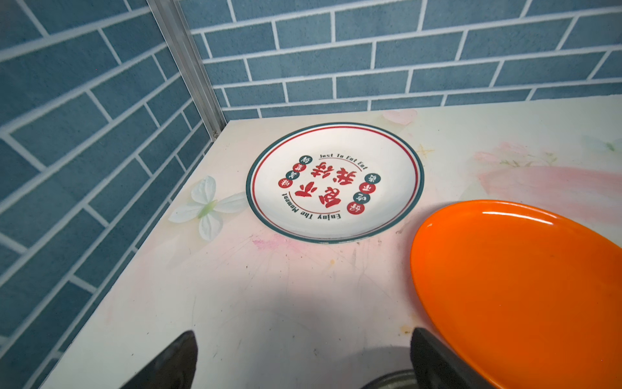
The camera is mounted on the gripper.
**Question:** Which one is closer to the fingertips here, the orange plate at 521,296 or the red-lettered plate at 333,182? Answer in a sentence.
**Answer:** Between the red-lettered plate at 333,182 and the orange plate at 521,296, the end-of-arm tool is nearest to the orange plate.

